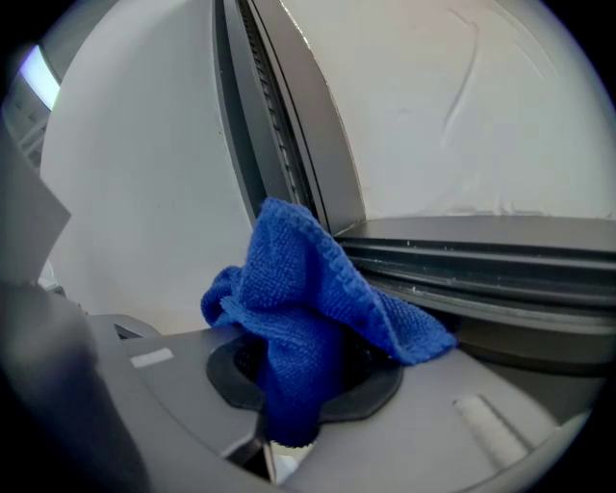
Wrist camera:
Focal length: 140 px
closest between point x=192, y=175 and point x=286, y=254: Point x=286, y=254.
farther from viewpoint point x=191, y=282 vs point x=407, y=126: Point x=191, y=282.
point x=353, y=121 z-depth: 11 cm.
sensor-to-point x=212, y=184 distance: 14 cm.
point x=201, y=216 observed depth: 14 cm.
